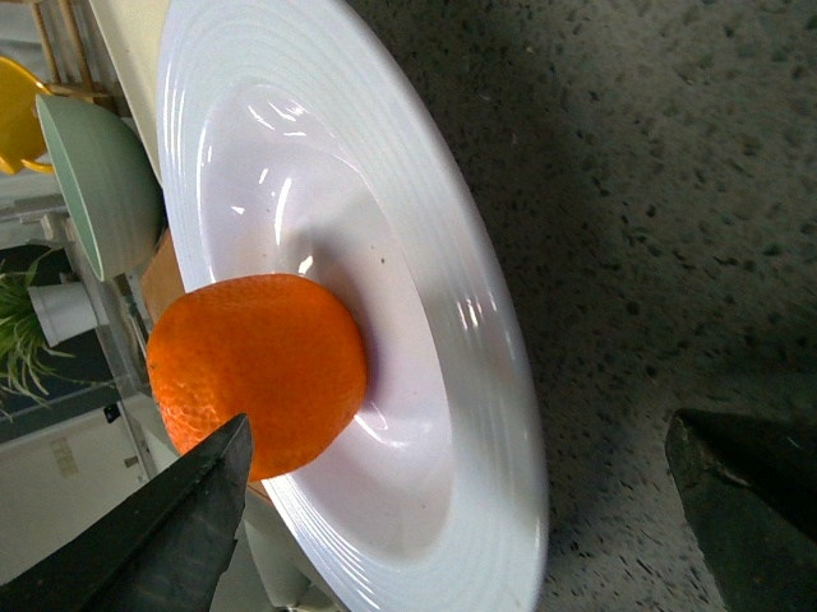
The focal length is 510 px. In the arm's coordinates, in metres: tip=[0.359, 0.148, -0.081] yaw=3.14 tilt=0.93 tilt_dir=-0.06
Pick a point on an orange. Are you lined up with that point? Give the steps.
Orange: at (264, 347)
Where the gripper would land if lowered straight down: (464, 418)
Error right in the picture ≈ -0.073 m
Error up in the picture ≈ -0.016 m, after correcting for the viewing angle (in raw pixels, the point is above the landing spot)
Picture right, in the arm's axes = (cos(yaw), sin(yaw)) = (cos(3.14), sin(3.14)) = (-1.000, 0.002)
Picture up, in the arm's axes = (-sin(yaw), cos(yaw)) = (-0.002, -1.000)
Move = error right · picture right + error up · picture up = -0.073 · (-1.000, 0.002) + (-0.016) · (-0.002, -1.000) = (0.073, 0.016) m
Goal = tip + move = (0.359, 0.148) + (0.073, 0.016) = (0.432, 0.164) m
Distance to move = √(0.073² + 0.016²) = 0.075 m
Lined up (within 0.02 m)? 0.075 ≥ 0.02, so no
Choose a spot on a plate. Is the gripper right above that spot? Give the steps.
Plate: at (304, 158)
Where the gripper would land if lowered straight down: (464, 418)
Error right in the picture ≈ -0.093 m
Error up in the picture ≈ 0.034 m
Picture right, in the arm's axes = (cos(yaw), sin(yaw)) = (cos(3.14), sin(3.14)) = (-1.000, 0.002)
Picture up, in the arm's axes = (-sin(yaw), cos(yaw)) = (-0.002, -1.000)
Move = error right · picture right + error up · picture up = -0.093 · (-1.000, 0.002) + 0.034 · (-0.002, -1.000) = (0.093, -0.034) m
Goal = tip + move = (0.359, 0.148) + (0.093, -0.034) = (0.452, 0.114) m
Distance to move = √(0.093² + (-0.034)²) = 0.099 m
Lined up (within 0.02 m)? 0.099 ≥ 0.02, so no
